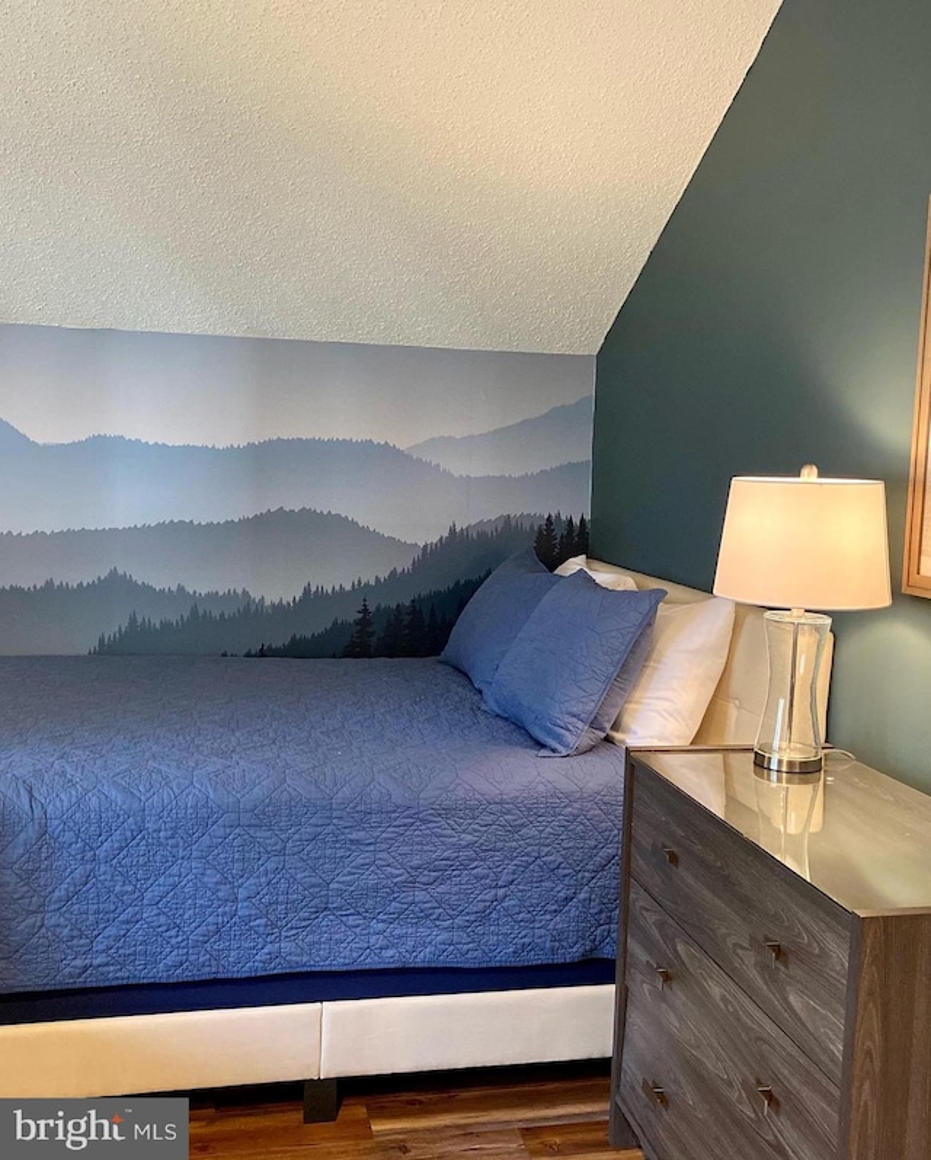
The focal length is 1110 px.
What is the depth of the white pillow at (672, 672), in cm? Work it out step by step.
Edge pixels: (709, 596), (650, 747)
Physical size ~ 34.4 cm
Apparent size = sqrt((709 - 650)**2 + (747 - 596)**2) = 162 px
Depth = focal length * physical size / apparent size = 1110 * 34.4 / 162 = 235.7 cm
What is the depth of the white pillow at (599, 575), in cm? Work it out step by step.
Edge pixels: (559, 566), (637, 588)
Physical size ~ 21.4 cm
Apparent size = sqrt((637 - 559)**2 + (588 - 566)**2) = 81 px
Depth = focal length * physical size / apparent size = 1110 * 21.4 / 81 = 293.3 cm
